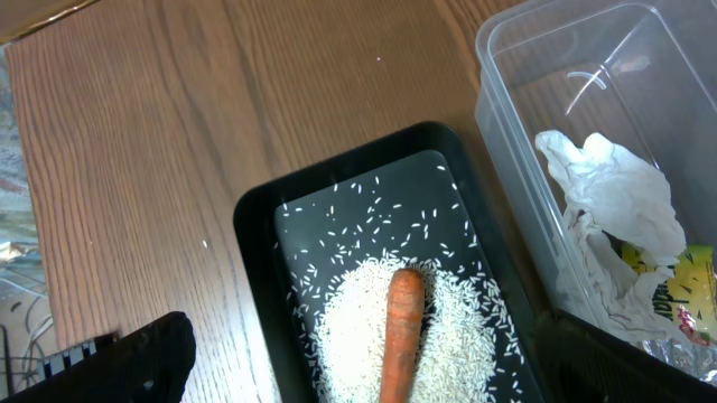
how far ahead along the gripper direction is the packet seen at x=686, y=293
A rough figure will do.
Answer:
13 cm
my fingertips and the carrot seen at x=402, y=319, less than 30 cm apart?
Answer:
yes
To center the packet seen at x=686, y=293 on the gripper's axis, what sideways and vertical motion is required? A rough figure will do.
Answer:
right 23 cm, down 10 cm
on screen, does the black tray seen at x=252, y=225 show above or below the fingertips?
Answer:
above
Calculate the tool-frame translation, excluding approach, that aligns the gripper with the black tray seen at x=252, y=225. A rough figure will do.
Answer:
left 9 cm, down 8 cm
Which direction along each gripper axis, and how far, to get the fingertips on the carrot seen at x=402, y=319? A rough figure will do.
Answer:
right 3 cm, down 12 cm, forward 13 cm
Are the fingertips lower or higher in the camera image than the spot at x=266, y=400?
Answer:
higher
